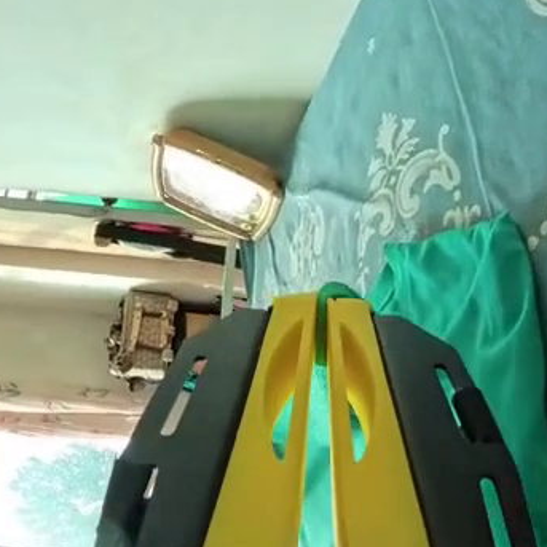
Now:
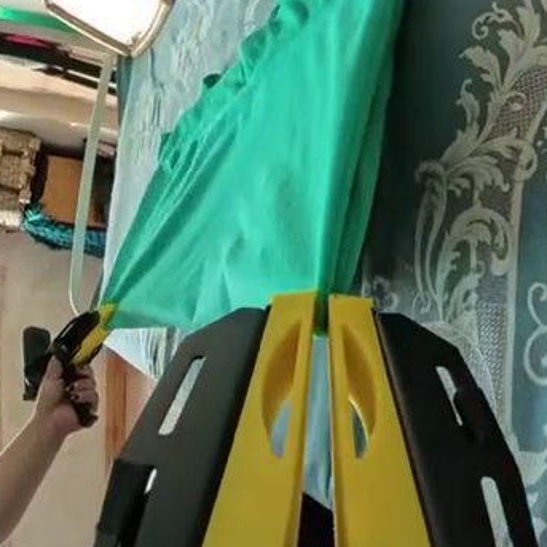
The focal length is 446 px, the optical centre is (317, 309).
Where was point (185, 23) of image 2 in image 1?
[299, 225]
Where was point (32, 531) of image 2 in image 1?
out of view
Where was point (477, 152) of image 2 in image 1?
out of view
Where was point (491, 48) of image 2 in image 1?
out of view
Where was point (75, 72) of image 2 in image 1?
[201, 254]
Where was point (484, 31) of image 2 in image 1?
out of view
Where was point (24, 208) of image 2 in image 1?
[167, 365]
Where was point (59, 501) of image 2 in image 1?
out of view
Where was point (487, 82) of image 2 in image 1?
out of view
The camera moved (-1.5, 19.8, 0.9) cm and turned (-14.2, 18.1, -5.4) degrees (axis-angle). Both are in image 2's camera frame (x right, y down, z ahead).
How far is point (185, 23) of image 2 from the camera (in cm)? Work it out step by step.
Match in image 1: (299, 225)
Lens distortion: too large to triangulate
Depth by eye ≈ 86.0 cm
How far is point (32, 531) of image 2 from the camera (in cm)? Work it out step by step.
Match in image 1: out of view, so can't triangulate
Depth by eye ≈ 308.8 cm
